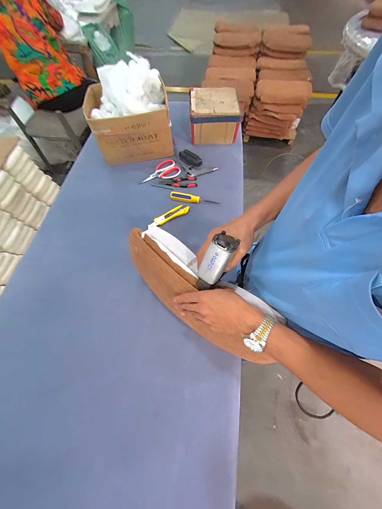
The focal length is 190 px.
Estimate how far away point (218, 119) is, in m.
0.781
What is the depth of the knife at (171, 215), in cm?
69.4
